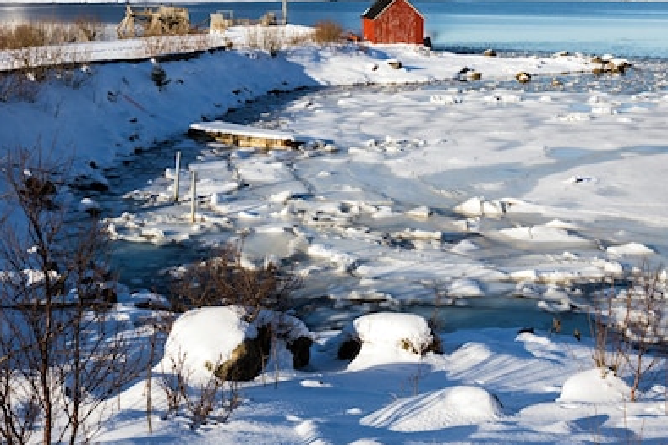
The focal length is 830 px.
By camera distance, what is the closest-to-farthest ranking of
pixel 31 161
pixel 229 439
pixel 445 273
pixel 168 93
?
1. pixel 229 439
2. pixel 445 273
3. pixel 31 161
4. pixel 168 93

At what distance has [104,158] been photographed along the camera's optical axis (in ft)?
53.4

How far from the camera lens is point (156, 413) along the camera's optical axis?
505 centimetres

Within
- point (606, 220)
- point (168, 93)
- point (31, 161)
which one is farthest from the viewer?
point (168, 93)

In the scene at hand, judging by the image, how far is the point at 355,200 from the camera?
13042 mm

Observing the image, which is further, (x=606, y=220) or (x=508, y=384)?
(x=606, y=220)

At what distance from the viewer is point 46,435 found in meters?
3.57

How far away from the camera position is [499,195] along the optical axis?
1311cm

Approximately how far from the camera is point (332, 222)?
1178cm

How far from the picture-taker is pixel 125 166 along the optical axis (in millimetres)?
16191

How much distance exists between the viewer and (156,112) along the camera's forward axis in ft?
66.6

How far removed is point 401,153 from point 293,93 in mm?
12427

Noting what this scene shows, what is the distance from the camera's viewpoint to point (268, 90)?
28.3 meters

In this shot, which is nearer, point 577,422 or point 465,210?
point 577,422

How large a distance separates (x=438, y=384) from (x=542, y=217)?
20.3 ft

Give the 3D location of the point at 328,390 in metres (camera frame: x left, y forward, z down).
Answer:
(0.03, 5.83, 1.16)

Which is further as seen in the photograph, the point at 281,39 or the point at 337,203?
the point at 281,39

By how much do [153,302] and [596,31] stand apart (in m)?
64.5

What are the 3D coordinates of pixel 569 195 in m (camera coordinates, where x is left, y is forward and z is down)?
(-3.71, 12.95, -0.43)

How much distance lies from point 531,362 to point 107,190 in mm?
9377

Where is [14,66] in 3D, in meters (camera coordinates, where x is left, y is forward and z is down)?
(6.35, 17.03, -3.11)

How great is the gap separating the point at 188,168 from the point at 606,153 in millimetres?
8243

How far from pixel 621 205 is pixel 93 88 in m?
11.8
